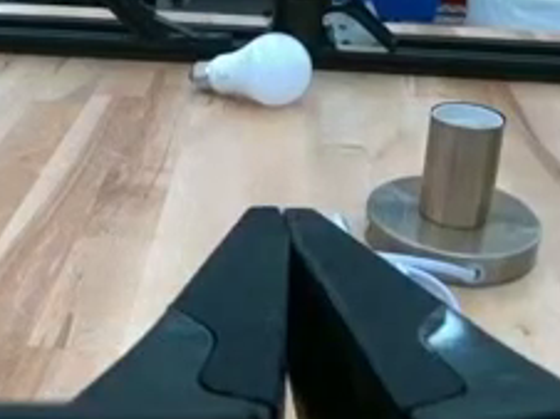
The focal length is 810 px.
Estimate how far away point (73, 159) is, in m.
0.55
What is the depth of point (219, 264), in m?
0.09
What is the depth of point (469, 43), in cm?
76.1
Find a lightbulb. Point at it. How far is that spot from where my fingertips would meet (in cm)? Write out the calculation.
Where the fingertips would meet: pixel (282, 232), depth ≈ 10.9 cm
Lightbulb: pixel (261, 73), depth ≈ 64.2 cm
Forward = object depth - fingertip depth = 64.2 - 10.9 = 53.3 cm
Right of the fingertips ≈ 3.5 cm
Down from the fingertips ≈ -3.6 cm
Distance = √(forward² + right² + down²) = √(53.3² + 3.5² + (-3.6)²) = 53.5 cm
